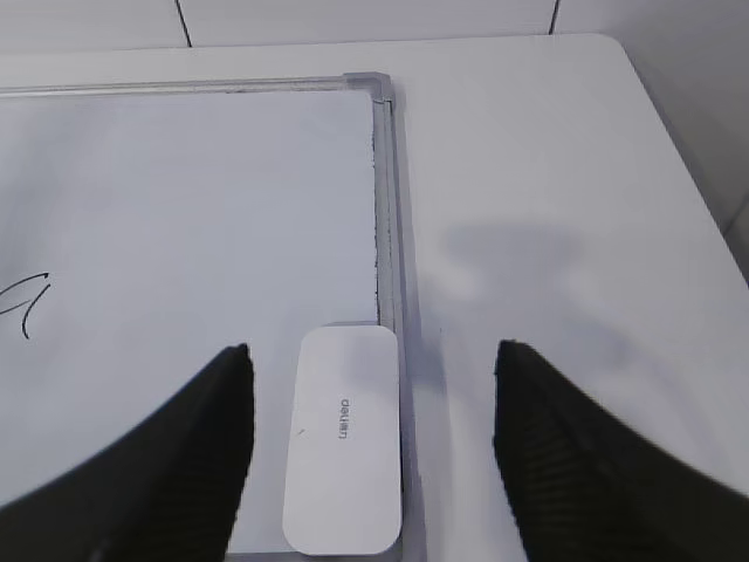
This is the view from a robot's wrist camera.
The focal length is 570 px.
Which way to the eraser at pixel (343, 457) from the tool tip, left or right? Format: JSON
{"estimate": "left"}

how far in front of the tool tip is the eraser at pixel (343, 457), along the approach
In mm, please. Format: JSON
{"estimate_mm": 138}

In this wrist-cam shot, should you move up or down to point straight at the eraser at pixel (343, 457)? Format: JSON
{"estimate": "down"}

